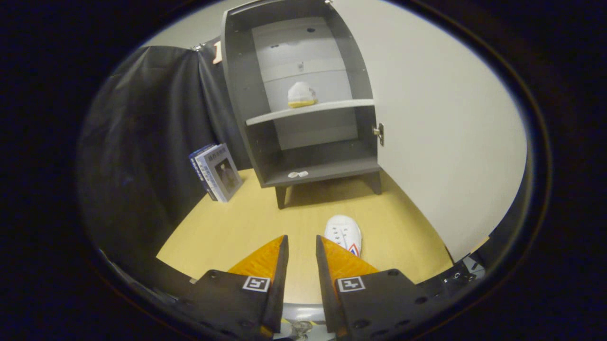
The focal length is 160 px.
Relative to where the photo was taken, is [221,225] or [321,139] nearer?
[221,225]

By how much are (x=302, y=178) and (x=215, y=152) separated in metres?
0.390

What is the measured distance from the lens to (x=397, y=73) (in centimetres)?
17.4

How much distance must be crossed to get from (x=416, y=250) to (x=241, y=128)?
0.560 m

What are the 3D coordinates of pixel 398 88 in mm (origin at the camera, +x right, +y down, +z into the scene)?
(160, -178, 196)

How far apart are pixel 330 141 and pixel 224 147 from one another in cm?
46.5

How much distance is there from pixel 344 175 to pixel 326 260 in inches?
13.77

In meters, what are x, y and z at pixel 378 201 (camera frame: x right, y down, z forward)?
(0.232, 0.092, 0.467)

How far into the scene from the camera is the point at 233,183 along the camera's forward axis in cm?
65.8

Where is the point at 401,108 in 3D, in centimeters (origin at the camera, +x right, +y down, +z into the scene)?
(16.8, -14.0, 21.5)

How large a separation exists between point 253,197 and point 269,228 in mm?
207

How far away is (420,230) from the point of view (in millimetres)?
321

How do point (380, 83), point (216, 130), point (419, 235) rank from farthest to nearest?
point (216, 130), point (419, 235), point (380, 83)

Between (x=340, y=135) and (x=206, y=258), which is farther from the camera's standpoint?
(x=340, y=135)

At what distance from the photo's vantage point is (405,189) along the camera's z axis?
0.279m

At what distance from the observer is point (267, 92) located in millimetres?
496

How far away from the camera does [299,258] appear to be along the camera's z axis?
1.117 feet

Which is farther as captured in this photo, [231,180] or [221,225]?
[231,180]

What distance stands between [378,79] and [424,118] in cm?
16.1

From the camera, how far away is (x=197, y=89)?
2.075ft

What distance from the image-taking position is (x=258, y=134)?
0.428 m

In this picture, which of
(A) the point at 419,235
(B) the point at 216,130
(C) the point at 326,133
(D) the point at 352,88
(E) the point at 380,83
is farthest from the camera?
(B) the point at 216,130

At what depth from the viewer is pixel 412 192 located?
0.825 ft
